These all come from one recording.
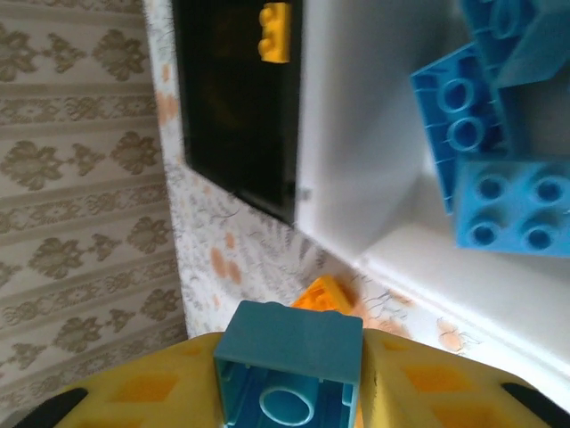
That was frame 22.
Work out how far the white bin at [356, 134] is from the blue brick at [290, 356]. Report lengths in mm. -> Just about 94 millimeters.
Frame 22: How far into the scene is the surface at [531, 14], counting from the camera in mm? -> I'd say 104 millimeters.
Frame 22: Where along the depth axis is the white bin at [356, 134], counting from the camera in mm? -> Roughly 141 millimeters from the viewpoint.
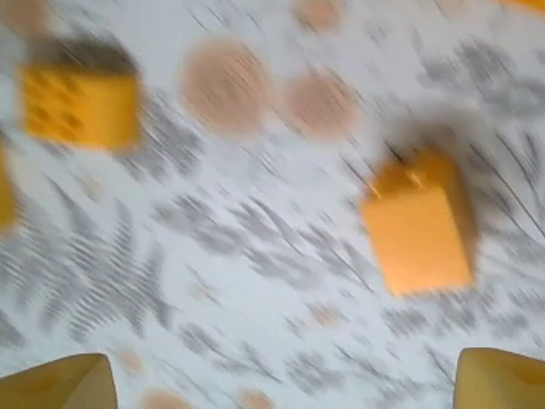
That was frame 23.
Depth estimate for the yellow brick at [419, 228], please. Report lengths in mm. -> The camera is 211 millimeters from the yellow brick at [419, 228].
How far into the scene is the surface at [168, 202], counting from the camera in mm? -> Roughly 286 millimeters.
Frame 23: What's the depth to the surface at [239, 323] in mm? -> The surface at [239, 323] sits about 298 millimeters away.
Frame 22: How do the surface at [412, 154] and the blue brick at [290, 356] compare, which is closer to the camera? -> The blue brick at [290, 356] is closer.
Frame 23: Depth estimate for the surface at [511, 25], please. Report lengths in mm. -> It's 203 millimeters away.
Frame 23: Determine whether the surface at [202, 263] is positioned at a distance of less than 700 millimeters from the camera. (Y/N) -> Y
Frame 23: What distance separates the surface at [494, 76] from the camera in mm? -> Around 211 millimeters.
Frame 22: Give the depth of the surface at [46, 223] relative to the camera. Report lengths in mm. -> It's roughly 498 millimeters from the lens.
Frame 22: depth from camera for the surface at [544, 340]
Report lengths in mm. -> 117 millimeters or so.
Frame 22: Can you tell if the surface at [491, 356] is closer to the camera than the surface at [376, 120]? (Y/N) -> N
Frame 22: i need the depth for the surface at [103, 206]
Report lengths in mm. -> It's 539 millimeters away.
